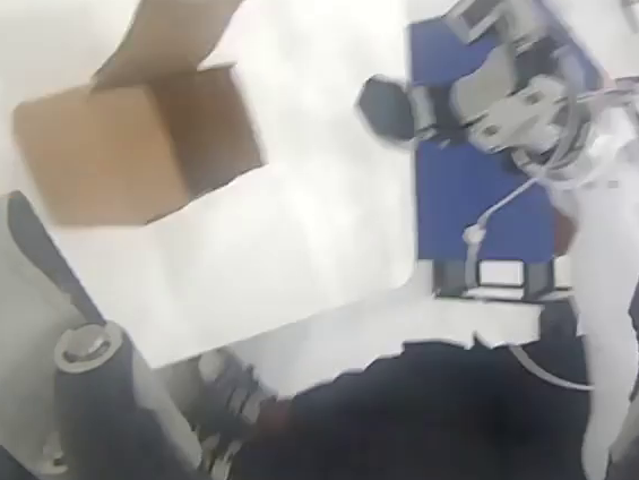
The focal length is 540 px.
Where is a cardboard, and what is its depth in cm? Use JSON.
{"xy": [158, 131], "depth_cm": 30.8}
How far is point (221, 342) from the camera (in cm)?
45.5
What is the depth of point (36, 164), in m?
0.326
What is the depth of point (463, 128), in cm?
39.1
